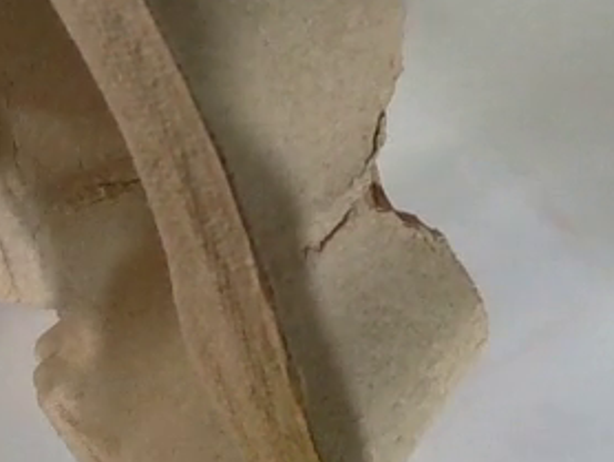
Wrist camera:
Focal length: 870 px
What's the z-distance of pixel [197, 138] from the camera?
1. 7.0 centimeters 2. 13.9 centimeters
1
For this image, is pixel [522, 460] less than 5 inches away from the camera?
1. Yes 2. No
2
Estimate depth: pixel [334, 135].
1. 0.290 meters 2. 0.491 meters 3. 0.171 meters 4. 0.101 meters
4
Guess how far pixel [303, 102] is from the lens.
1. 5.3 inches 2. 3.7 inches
2
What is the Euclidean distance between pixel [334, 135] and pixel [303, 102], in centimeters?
0.7 centimeters
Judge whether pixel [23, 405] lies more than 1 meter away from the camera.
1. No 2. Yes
1
